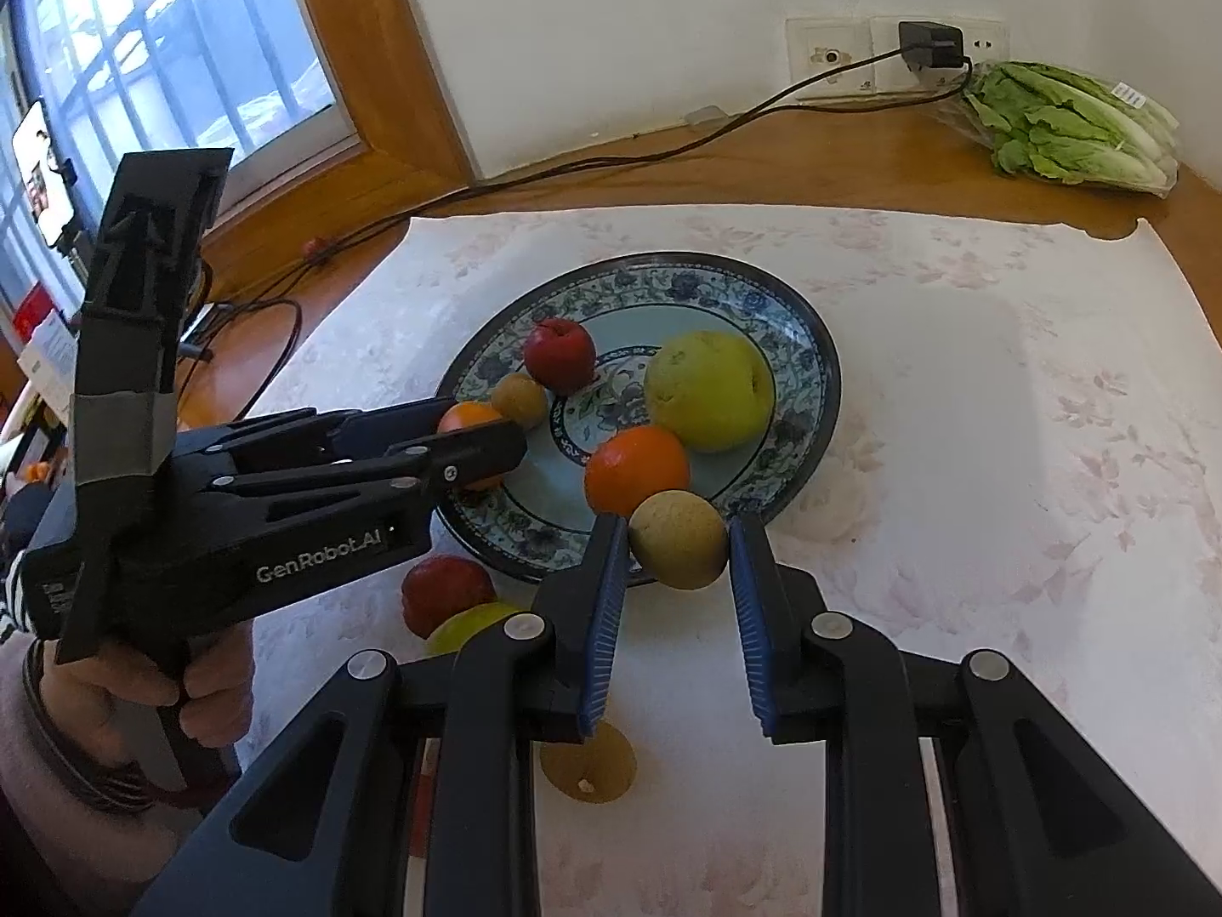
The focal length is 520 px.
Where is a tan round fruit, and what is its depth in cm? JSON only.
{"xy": [679, 538], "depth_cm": 11.0}
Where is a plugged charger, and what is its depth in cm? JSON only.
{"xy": [932, 45], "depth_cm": 35.2}
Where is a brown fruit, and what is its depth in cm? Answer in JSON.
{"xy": [588, 762], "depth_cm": 11.5}
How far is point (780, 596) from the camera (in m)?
0.084
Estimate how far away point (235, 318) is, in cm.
43.7
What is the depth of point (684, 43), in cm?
41.7
